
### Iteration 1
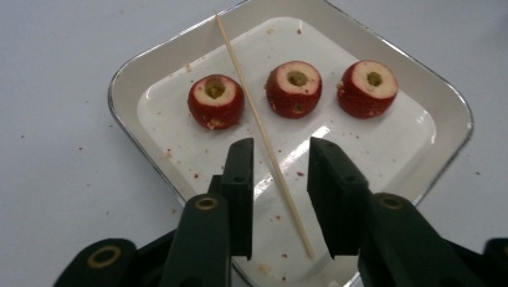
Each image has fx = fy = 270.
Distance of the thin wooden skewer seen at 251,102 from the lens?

0.155m


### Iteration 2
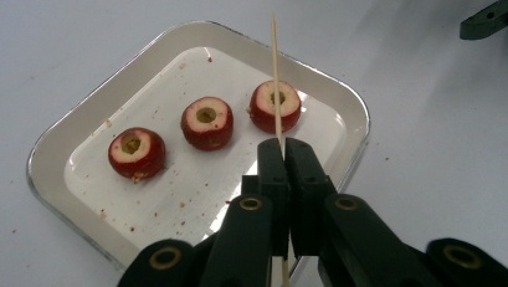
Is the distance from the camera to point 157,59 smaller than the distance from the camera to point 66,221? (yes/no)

no


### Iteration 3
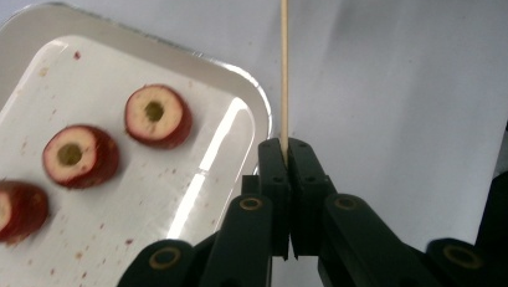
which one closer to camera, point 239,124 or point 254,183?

point 254,183

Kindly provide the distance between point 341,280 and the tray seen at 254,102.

0.093m


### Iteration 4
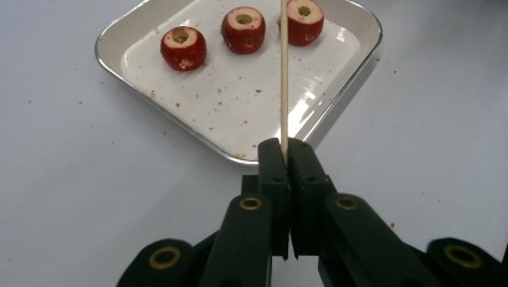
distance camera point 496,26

0.212m

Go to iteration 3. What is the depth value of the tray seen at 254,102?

0.136m

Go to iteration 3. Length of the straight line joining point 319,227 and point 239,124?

0.080m


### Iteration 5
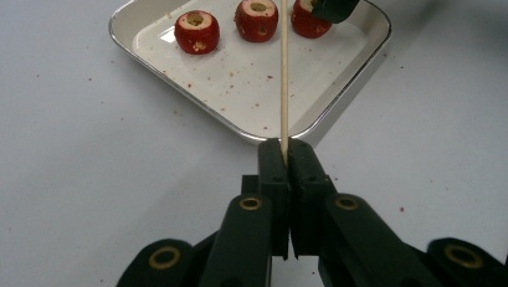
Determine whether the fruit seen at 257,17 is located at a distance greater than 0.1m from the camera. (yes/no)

yes

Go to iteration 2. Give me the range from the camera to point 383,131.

0.173m

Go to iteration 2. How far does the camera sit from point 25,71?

0.194m

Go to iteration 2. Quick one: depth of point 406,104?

0.183m

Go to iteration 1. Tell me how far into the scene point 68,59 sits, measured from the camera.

0.169m

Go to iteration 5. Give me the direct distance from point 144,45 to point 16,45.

0.085m

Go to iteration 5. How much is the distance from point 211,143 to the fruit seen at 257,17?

0.089m

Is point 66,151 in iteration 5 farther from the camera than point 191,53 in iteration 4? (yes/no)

no

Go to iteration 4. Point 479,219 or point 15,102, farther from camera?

point 15,102

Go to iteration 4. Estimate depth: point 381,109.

0.174m

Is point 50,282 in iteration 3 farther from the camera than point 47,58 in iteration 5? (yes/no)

no

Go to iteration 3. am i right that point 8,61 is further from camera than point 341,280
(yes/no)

yes

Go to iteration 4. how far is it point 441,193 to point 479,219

0.021m

